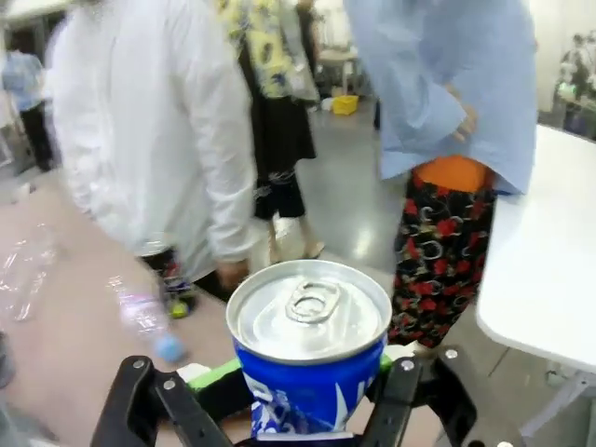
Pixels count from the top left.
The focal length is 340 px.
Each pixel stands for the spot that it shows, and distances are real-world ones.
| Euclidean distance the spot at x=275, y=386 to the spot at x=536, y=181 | 86.7 centimeters. |
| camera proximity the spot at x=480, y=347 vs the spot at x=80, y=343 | The spot at x=80, y=343. |
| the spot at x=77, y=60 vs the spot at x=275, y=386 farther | The spot at x=77, y=60. |
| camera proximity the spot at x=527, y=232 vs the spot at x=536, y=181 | The spot at x=527, y=232. |
